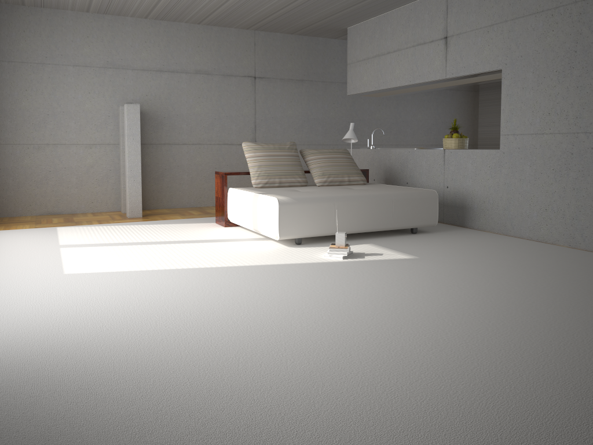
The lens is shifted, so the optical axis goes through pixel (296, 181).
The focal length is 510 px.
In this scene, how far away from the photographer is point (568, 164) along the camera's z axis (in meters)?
5.31

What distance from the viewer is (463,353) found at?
259 cm

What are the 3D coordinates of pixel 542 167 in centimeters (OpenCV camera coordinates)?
(269, -15, 559)

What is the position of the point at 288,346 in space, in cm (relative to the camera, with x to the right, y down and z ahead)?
(-4, 86, 268)

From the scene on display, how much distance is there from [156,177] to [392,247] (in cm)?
475

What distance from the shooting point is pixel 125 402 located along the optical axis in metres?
2.09

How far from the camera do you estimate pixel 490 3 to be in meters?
6.17

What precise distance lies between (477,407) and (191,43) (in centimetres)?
786

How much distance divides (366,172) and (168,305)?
4.73 metres

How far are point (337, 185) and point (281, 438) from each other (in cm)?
520

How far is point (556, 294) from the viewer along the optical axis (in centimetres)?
364

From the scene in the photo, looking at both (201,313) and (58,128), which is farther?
(58,128)

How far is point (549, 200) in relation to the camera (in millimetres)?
5531

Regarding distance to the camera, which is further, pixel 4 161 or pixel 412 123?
pixel 412 123

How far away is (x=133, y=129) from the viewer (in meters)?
7.49

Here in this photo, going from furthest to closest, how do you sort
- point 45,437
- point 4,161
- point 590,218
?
point 4,161
point 590,218
point 45,437

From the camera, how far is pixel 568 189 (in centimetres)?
532

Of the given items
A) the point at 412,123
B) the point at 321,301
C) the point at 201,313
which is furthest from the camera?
the point at 412,123

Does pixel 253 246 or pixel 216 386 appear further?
pixel 253 246

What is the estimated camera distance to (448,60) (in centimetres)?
683

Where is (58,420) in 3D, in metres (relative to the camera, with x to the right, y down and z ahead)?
(-0.91, 0.91, 1.96)

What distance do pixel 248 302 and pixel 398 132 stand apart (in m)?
7.95

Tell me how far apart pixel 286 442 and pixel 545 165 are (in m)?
4.77
